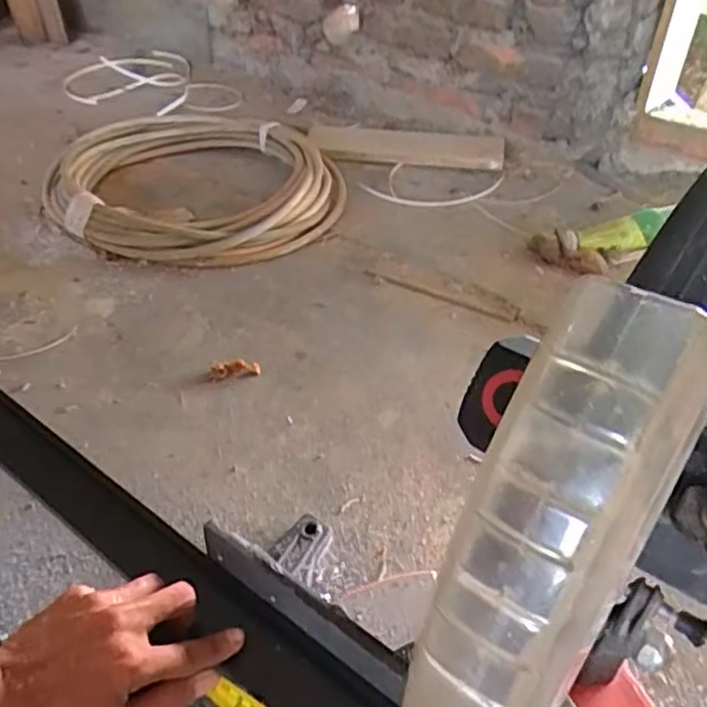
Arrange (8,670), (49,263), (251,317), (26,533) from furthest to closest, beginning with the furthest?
(49,263)
(251,317)
(26,533)
(8,670)

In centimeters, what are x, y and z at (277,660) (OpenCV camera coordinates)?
(-5.1, 20.4, 44.4)

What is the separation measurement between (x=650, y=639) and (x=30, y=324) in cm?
74.1

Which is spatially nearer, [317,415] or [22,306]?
[317,415]

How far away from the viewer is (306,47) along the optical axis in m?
1.255

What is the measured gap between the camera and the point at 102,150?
1.092m

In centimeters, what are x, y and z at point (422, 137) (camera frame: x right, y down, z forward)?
(12.0, -37.4, 114.8)

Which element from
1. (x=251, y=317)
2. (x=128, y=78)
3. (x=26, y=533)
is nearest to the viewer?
(x=26, y=533)

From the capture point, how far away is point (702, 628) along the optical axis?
1.233ft

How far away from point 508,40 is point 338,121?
1.144 feet

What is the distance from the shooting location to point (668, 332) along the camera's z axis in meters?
0.148

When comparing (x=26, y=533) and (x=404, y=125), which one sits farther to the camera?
(x=404, y=125)

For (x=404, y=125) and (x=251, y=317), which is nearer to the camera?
(x=251, y=317)

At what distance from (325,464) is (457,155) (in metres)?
0.668

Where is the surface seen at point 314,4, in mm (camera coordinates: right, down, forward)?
(-74, -654, 1235)

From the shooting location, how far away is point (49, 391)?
73.2 centimetres

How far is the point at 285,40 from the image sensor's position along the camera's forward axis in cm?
124.9

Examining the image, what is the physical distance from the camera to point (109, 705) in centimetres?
36.0

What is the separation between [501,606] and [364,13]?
1.185m

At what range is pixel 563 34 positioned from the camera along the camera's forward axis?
1.031 m

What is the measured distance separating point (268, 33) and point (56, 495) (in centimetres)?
107.4

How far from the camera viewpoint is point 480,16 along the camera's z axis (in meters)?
1.089
